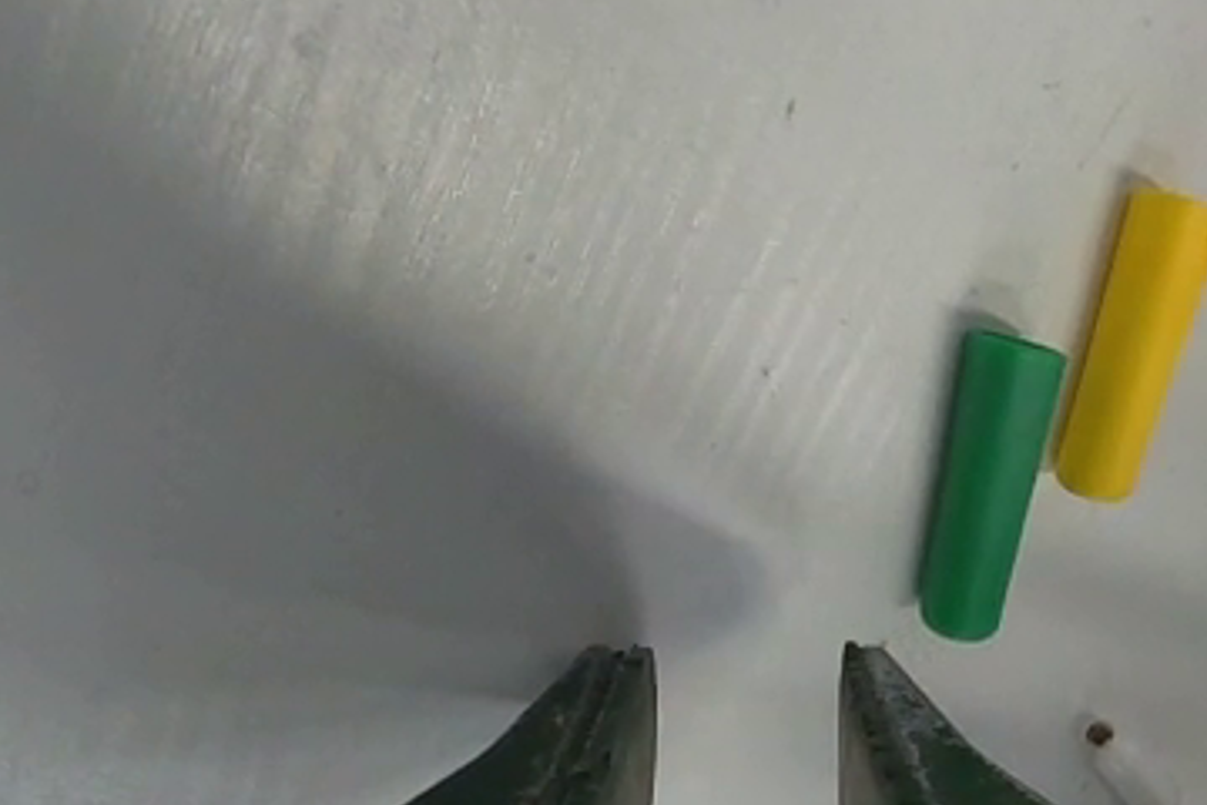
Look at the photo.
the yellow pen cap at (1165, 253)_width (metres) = 0.012
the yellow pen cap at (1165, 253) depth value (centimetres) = 16.4
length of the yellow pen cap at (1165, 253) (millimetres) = 41
